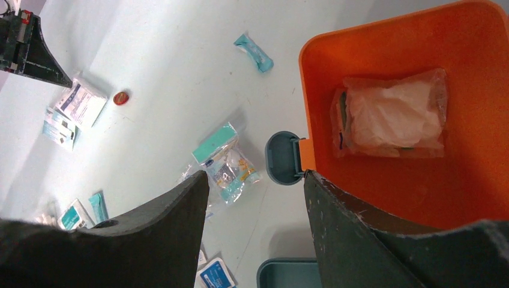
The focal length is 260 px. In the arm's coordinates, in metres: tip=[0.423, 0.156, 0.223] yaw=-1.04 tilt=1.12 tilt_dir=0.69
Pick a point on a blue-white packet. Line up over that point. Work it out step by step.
Blue-white packet: pixel (244, 42)
Where the gripper would land: (285, 183)
Gap right in the image ~ -0.082 m
Gap up in the image ~ 0.223 m
Image right, in the arm's axes = (cos(yaw), sin(yaw)) = (cos(-1.04), sin(-1.04)) = (0.506, -0.862)
Image up, in the arm's axes = (-sin(yaw), cos(yaw)) = (0.862, 0.506)
Move = gap right * image right + gap up * image up = -0.082 * (0.506, -0.862) + 0.223 * (0.862, 0.506) = (0.151, 0.184) m
Target = tip + move = (0.423, 0.156) + (0.151, 0.184) = (0.574, 0.340) m
Distance to move = sqrt(0.151**2 + 0.184**2) = 0.238 m
Lined up before moving (within 0.02 m)? 0.238 >= 0.02, so no
